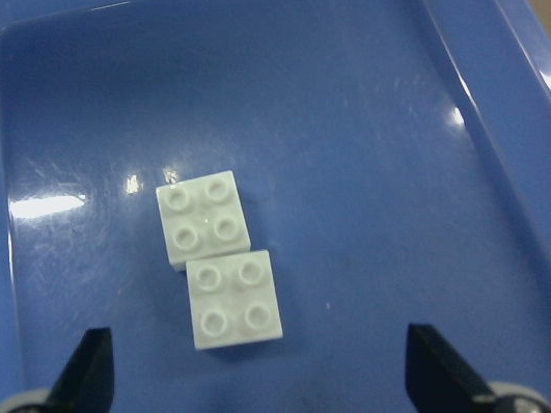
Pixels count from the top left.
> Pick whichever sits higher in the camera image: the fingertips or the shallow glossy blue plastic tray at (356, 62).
the shallow glossy blue plastic tray at (356, 62)
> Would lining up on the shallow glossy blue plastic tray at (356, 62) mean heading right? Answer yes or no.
yes
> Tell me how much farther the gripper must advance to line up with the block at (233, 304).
1.9 cm
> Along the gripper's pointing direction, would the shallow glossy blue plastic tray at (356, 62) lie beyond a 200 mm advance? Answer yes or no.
no
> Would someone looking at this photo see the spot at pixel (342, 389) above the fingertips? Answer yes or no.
no
